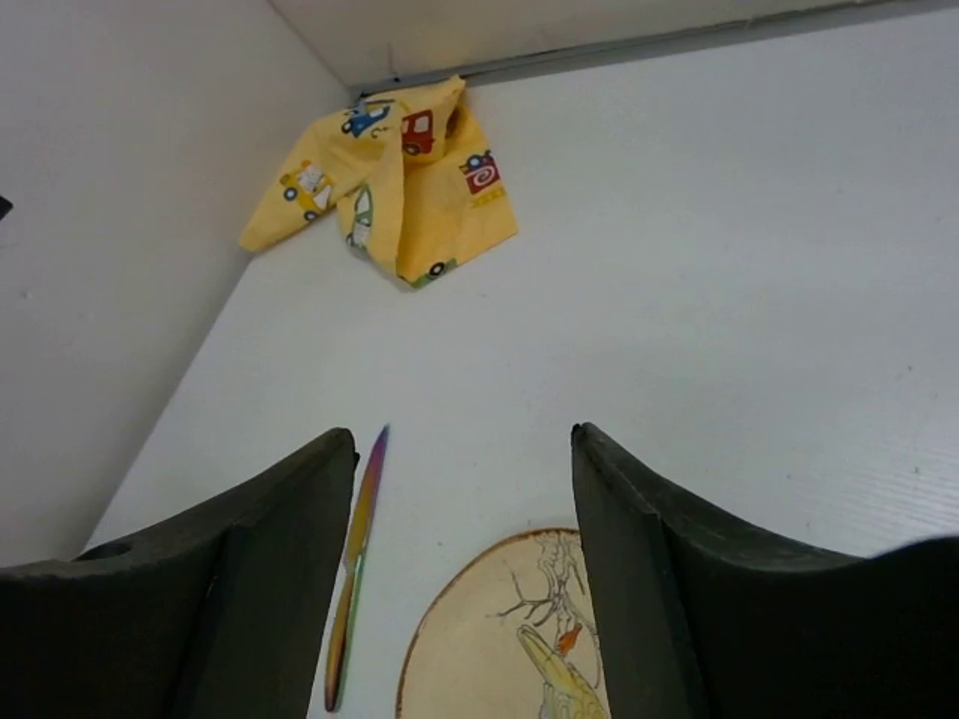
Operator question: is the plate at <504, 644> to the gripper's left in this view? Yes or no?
no

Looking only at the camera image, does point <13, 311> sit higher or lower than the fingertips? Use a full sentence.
Point <13, 311> is higher in the camera image.

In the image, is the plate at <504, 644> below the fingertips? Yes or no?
Yes.

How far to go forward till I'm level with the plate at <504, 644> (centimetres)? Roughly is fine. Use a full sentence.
Along the tool axis, the plate at <504, 644> sits beyond the tool tip by 2 cm.

